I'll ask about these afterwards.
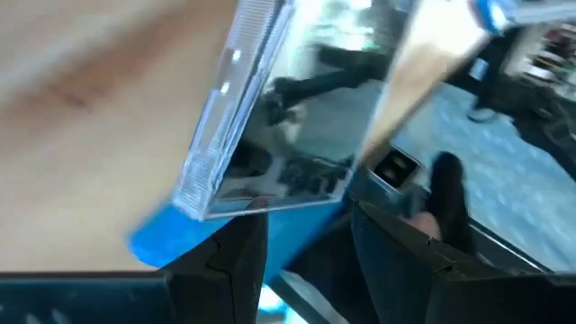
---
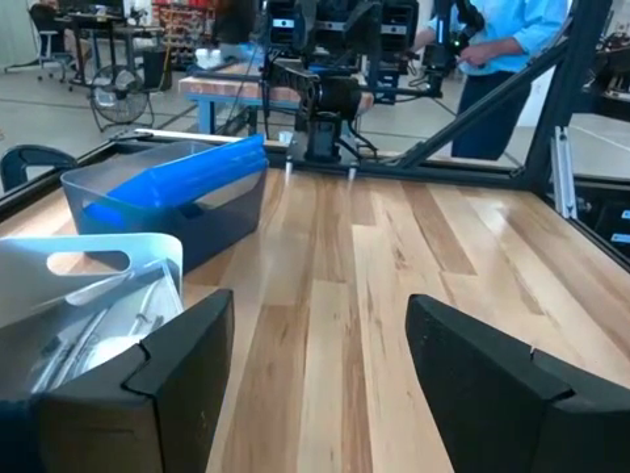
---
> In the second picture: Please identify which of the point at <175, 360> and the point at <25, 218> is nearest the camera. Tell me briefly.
It looks like the point at <175, 360> is nearer.
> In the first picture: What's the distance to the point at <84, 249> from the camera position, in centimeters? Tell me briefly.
Roughly 13.2 cm from the viewpoint.
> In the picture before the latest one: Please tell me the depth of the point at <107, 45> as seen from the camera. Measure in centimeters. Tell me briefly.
9.6 cm from the camera.
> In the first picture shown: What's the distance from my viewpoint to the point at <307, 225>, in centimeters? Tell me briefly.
Roughly 26.9 cm from the viewpoint.
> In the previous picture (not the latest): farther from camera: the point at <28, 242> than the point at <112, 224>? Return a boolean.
false
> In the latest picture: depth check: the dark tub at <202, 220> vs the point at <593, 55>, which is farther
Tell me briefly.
The point at <593, 55> is the more distant one.
